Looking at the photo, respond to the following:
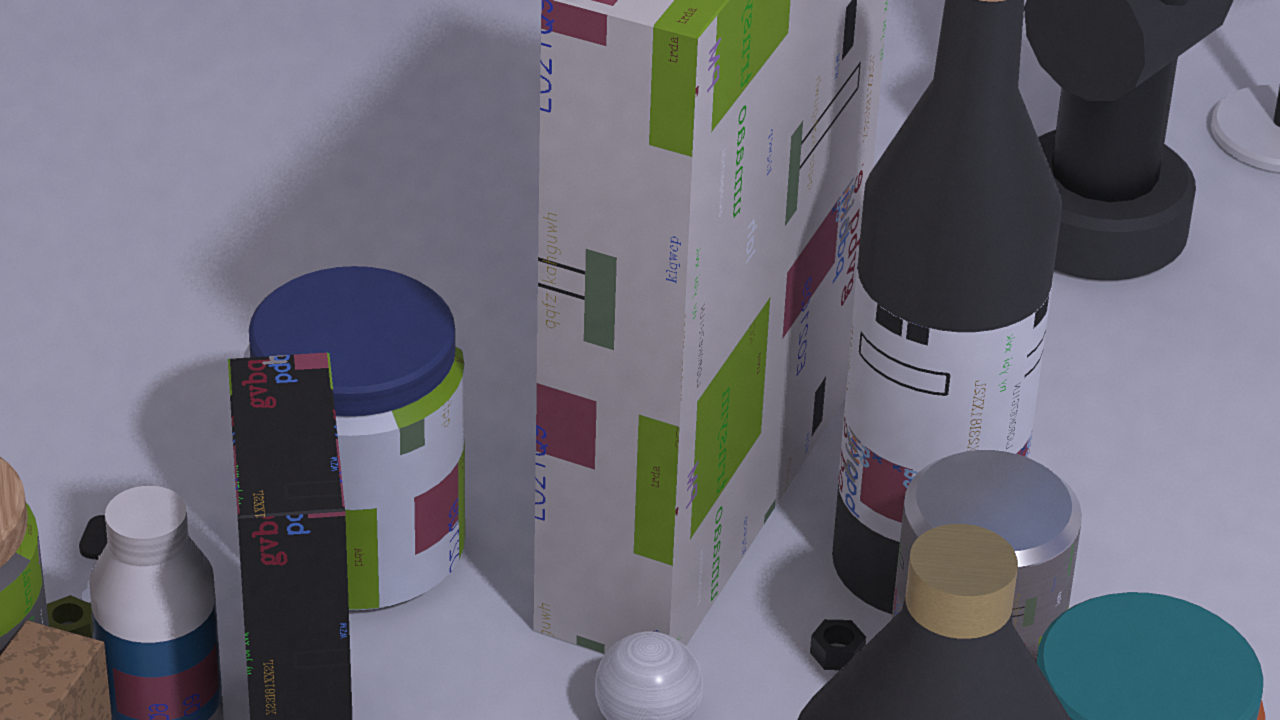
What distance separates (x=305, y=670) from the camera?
1.191 m

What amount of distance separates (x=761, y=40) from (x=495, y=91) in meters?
0.460

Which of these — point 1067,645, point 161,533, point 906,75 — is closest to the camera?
point 1067,645

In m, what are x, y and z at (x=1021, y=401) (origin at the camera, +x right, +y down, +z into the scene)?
(0.150, 0.016, 1.290)

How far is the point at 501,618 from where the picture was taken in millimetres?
1340

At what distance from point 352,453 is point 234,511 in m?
0.124

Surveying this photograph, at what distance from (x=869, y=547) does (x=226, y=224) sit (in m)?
0.383

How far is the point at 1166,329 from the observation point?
59.20 inches

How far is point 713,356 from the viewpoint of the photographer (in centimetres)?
125.0

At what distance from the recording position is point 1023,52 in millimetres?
1682

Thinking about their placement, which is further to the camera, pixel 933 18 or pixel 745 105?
pixel 933 18

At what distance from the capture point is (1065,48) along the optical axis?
4.831ft

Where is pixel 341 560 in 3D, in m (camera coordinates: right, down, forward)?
(-0.105, 0.071, 1.160)

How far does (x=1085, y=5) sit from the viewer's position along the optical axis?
4.766ft

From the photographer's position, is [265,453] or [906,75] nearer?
[265,453]

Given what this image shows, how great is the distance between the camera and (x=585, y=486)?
4.180 ft

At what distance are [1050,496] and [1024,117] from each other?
0.466 feet
